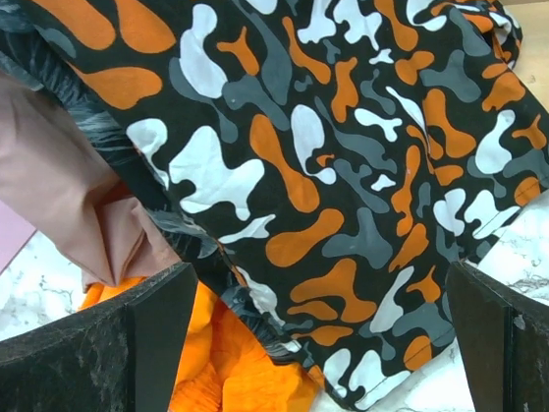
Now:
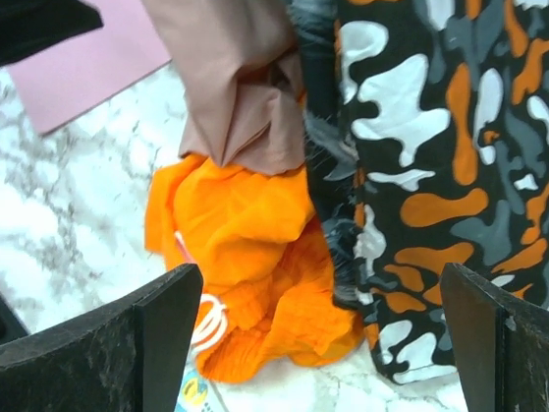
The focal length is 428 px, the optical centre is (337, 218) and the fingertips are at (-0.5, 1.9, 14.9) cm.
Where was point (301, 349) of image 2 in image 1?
out of view
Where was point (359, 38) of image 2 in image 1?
[145, 135]
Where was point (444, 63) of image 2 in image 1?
[233, 122]
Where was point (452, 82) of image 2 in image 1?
[251, 134]
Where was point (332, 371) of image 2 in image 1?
out of view
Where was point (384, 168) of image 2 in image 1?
[229, 229]
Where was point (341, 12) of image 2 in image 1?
[118, 120]
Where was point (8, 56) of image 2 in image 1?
out of view
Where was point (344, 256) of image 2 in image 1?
[255, 317]
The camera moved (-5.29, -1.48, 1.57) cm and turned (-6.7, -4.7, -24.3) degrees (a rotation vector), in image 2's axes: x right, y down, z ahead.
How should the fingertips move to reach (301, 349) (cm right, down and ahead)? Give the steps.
In image 1: out of view, so can't triangulate
Depth by eye ≈ 32.7 cm
Right of the camera = (x - centre x) · depth / focal length = (301 - 337) · 32.7 / 428 = -2.8 cm
Down from the camera = (y - centre y) · depth / focal length = (349 - 218) · 32.7 / 428 = 10.0 cm
Offset = (right, down, depth) - fingertips = (-2.8, 10.0, 32.7) - (-0.5, 1.9, 14.9) = (-2.3, 8.1, 17.8) cm
Is that point where the fingertips would close? no
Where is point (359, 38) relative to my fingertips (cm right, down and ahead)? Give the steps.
In image 1: (145, 135)
Lens distortion: small
With the camera's turn undone = (145, 135) rotated by (6.7, 4.7, 24.3) degrees = (240, 20)
Shift in x = 240 - 359 = -119 px
Pixels from centre = 240 - 337 = -97 px
Depth = (focal length · move right - pixels from centre · move ahead) / shift = (428 · (-5.29) - (-97) · 1.57) / (-119) = (-2264.12 - (-152.29)) / (-119) = -2111.83 / (-119) = 17.7 cm
Right of the camera = (x - centre x) · depth / focal length = (359 - 337) · 17.7 / 428 = 0.9 cm
Down from the camera = (y - centre y) · depth / focal length = (38 - 218) · 17.7 / 428 = -7.4 cm
Offset = (right, down, depth) - fingertips = (0.9, -7.4, 17.7) - (-0.5, 1.9, 14.9) = (1.4, -9.3, 2.8) cm
Is that point where the fingertips would close? no
